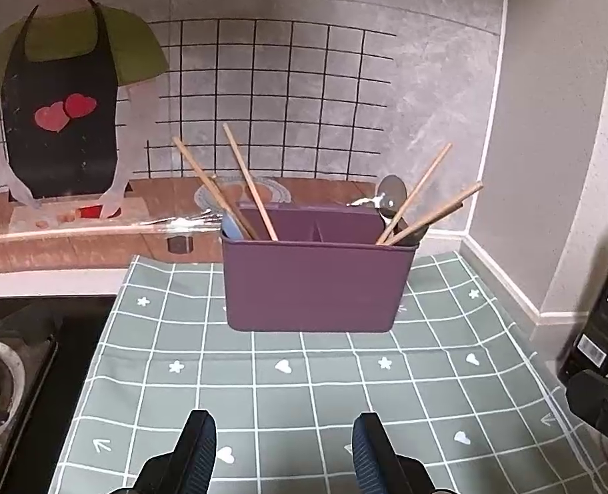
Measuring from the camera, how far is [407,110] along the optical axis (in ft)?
1.561

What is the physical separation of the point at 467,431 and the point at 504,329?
0.152m

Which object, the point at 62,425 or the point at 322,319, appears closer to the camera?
the point at 62,425

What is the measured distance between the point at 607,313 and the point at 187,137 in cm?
49.0

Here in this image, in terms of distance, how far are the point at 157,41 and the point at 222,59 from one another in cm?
7.8

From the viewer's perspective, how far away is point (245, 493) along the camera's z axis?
24.4 cm

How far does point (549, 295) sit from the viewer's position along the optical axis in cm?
38.0

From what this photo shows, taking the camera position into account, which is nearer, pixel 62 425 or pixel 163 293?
pixel 62 425

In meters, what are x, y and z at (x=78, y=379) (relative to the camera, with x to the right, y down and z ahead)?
(-0.205, 0.113, 0.316)

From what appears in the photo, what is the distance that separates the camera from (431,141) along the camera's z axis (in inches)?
19.53

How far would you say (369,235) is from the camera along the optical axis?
17.69 inches

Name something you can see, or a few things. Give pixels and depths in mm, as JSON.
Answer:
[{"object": "metal spoon", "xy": [392, 197], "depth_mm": 438}, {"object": "green checked mat", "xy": [281, 397], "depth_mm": 331}, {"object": "purple divided utensil holder", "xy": [314, 284], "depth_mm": 389}]

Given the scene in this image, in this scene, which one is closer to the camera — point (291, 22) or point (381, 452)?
point (381, 452)

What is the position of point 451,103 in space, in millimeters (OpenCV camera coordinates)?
(186, -187, 476)

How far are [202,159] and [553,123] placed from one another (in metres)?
0.400

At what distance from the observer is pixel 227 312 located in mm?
405

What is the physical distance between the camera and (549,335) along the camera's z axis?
0.385 meters

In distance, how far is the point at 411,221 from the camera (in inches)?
21.37
